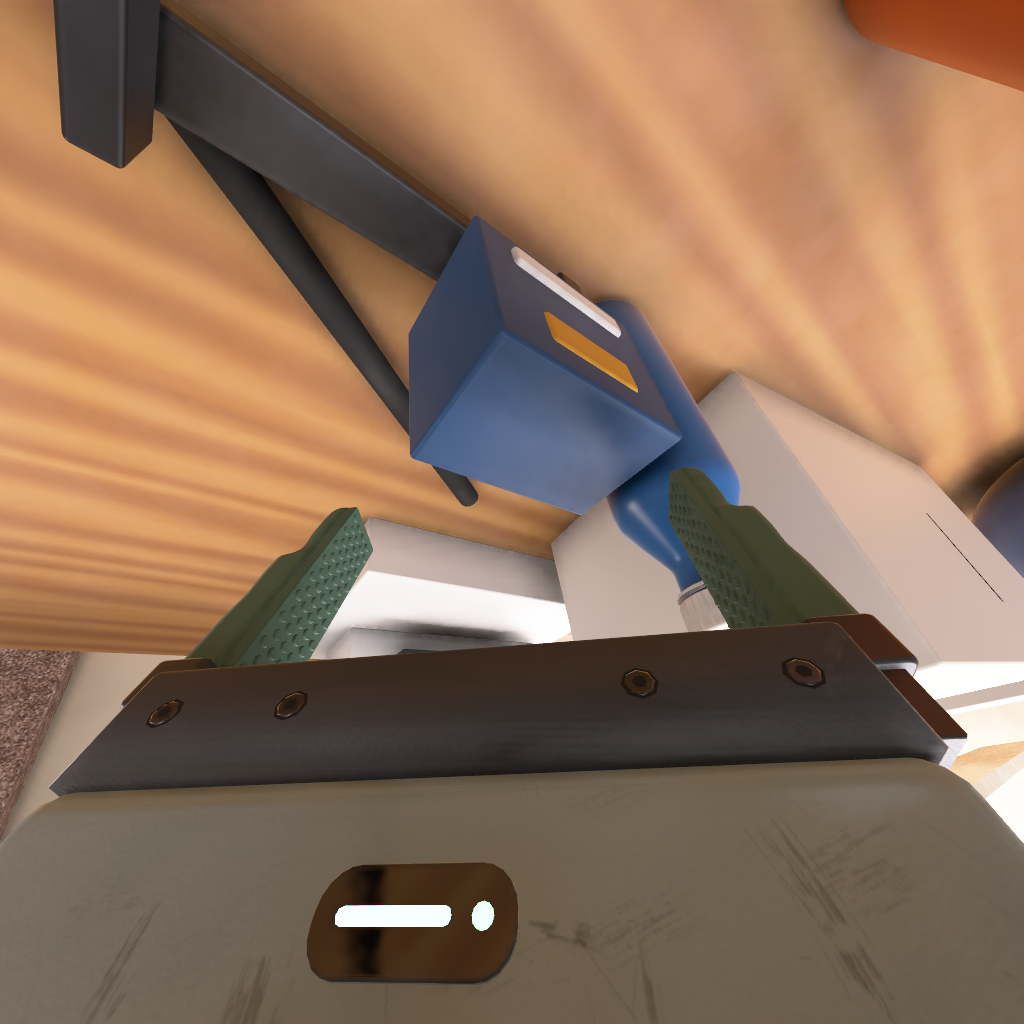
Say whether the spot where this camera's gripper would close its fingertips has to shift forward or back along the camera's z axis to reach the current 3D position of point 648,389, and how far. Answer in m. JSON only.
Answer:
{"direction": "forward", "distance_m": 0.020}

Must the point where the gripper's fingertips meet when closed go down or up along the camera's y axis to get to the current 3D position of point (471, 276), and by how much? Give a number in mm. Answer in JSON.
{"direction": "up", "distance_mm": 83}

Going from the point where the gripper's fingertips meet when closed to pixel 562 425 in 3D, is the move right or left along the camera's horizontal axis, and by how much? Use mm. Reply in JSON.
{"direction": "right", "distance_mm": 18}

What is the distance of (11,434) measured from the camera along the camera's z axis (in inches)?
10.73

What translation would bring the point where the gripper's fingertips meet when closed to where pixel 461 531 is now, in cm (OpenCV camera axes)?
(-5.4, 2.1, 29.3)

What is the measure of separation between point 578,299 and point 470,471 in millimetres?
85

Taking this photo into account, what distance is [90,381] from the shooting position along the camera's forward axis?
251mm

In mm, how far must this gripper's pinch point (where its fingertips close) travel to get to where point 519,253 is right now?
98

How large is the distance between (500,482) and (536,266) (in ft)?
0.278

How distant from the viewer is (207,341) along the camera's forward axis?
24.2cm

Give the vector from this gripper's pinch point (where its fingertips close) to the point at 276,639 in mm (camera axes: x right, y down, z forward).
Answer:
(-58, 31, -49)

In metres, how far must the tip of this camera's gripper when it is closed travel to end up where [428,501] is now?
0.255

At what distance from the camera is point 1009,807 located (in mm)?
2677

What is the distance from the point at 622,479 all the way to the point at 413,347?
108 mm

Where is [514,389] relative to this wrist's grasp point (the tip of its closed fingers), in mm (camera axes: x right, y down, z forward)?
(1, -39, -19)

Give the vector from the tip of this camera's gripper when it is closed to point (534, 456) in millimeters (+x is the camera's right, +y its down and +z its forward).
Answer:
(9, -22, 9)

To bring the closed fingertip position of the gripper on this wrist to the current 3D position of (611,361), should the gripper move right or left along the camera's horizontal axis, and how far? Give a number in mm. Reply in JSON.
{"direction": "right", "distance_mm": 38}

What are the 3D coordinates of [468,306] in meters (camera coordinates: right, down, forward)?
(-0.015, -0.069, 0.141)

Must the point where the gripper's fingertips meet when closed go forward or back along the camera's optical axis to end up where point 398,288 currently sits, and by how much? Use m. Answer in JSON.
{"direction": "forward", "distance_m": 0.081}

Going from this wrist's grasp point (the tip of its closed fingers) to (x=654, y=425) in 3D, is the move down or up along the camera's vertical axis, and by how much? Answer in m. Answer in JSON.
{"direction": "up", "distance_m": 0.033}
